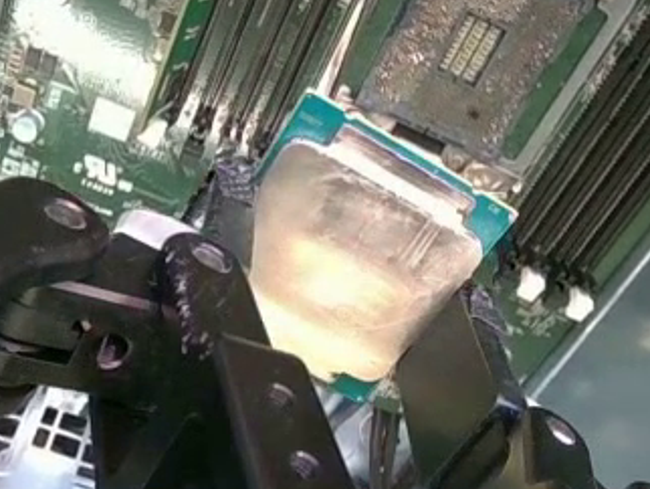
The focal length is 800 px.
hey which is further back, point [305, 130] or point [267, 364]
point [305, 130]

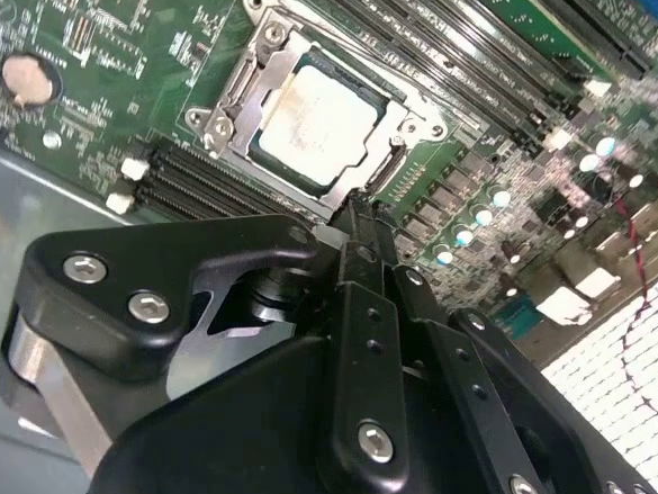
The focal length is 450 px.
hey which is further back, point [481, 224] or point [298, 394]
point [481, 224]

